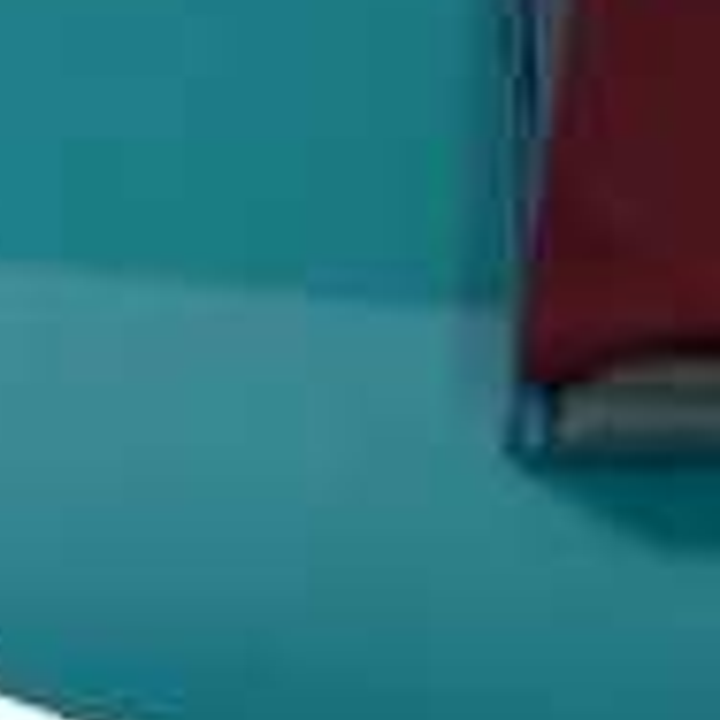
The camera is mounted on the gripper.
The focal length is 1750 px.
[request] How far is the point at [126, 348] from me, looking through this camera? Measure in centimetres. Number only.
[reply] 76.0
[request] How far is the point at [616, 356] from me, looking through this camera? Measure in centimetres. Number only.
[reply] 70.1
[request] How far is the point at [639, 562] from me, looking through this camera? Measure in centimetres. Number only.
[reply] 69.7
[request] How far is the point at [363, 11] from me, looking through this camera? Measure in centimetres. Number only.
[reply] 89.2
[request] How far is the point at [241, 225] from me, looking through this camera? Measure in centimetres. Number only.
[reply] 80.4
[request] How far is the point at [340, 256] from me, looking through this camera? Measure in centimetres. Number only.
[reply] 79.5
